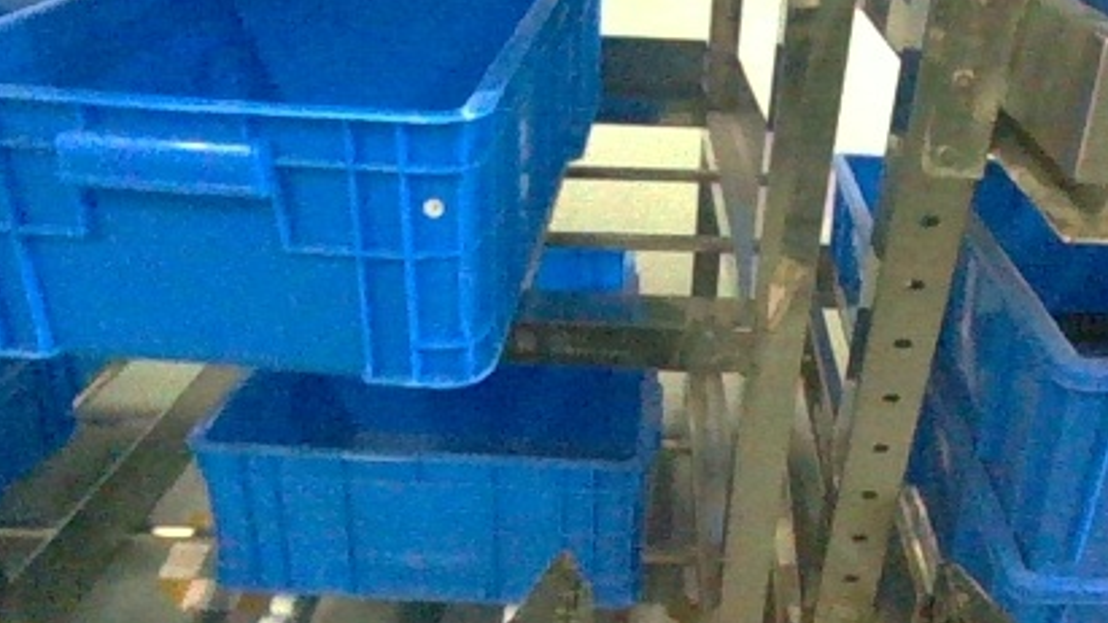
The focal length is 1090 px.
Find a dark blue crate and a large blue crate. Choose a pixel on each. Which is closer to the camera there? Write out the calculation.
Dark blue crate: at (351, 489), depth ≈ 100.2 cm
Large blue crate: at (219, 157), depth ≈ 53.4 cm
Depths: 53.4 < 100.2
Closer to the camera: large blue crate
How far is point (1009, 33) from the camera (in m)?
0.64
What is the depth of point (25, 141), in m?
0.55
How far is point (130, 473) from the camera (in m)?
1.21
